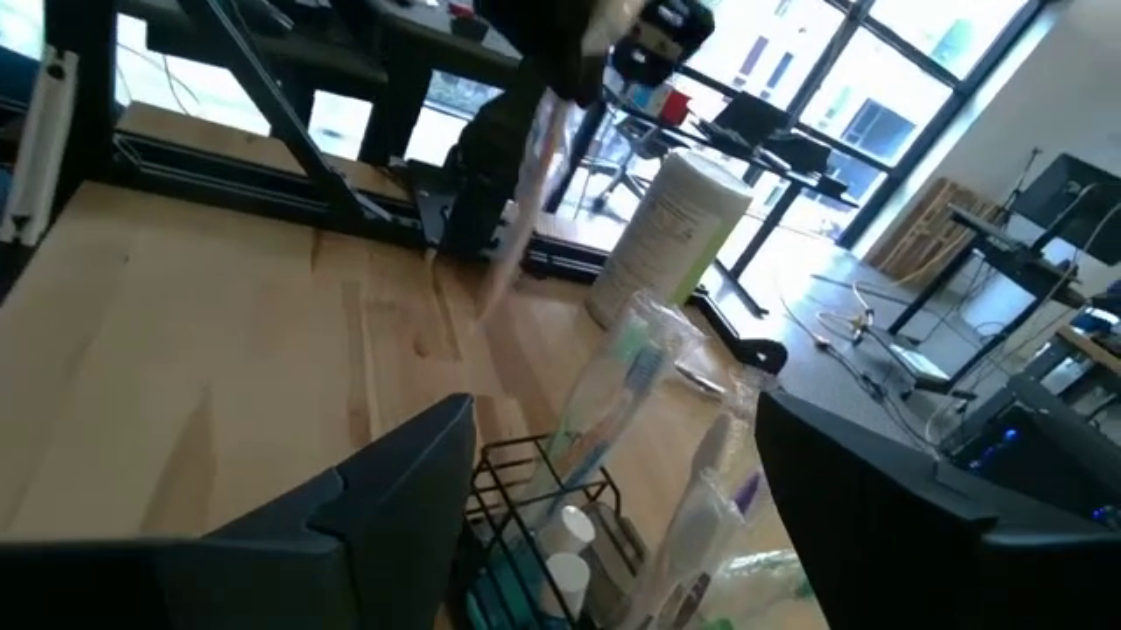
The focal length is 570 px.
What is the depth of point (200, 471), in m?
0.333
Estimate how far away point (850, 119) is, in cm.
445.3
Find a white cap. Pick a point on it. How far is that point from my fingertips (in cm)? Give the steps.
Where the fingertips would meet: pixel (626, 410), depth ≈ 10.9 cm
White cap: pixel (566, 534), depth ≈ 29.0 cm
Ahead = object depth − fingertip depth = 29.0 − 10.9 = 18.1 cm
Right of the fingertips ≈ -1.3 cm
Down from the fingertips ≈ 9.5 cm
Straight-line distance = √(ahead² + right² + down²) = √(18.1² + (-1.3)² + 9.5²) = 20.5 cm
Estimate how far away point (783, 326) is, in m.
3.297
